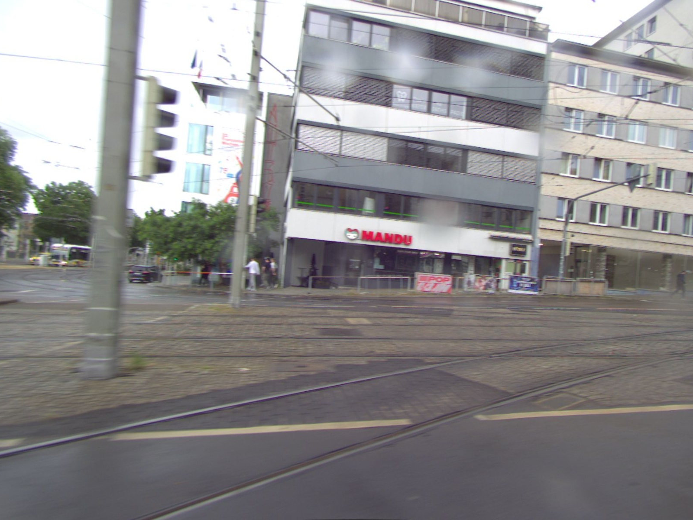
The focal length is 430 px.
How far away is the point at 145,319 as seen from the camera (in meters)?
9.33

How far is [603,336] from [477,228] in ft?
57.8

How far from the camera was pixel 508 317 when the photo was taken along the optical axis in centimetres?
1118

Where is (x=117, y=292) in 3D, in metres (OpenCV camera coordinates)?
(-2.63, 0.36, 4.98)

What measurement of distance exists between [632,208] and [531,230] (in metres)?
7.68

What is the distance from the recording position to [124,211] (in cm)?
501

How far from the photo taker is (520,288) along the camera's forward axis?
75.2 feet

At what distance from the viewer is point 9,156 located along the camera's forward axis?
73274 mm

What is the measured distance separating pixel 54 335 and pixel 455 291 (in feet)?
59.0

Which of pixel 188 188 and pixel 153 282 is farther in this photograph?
pixel 188 188

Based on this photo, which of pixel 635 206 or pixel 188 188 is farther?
pixel 188 188

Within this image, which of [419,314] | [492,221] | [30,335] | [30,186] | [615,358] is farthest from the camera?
[30,186]

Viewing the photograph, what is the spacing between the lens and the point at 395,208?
30213mm

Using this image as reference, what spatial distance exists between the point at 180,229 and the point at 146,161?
2565 centimetres

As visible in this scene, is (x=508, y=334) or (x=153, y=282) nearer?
(x=508, y=334)

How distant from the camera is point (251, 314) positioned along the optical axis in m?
10.5

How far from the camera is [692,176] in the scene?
29.0 metres

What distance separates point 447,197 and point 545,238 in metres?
8.03

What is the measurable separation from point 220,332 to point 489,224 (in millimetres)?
21447

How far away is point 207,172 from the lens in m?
35.3

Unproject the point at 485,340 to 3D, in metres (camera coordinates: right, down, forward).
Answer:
(2.52, 1.42, 7.67)

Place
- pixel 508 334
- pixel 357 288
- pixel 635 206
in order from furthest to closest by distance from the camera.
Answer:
1. pixel 635 206
2. pixel 357 288
3. pixel 508 334

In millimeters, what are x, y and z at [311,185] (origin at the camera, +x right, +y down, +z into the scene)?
(-2310, -4709, 28110)
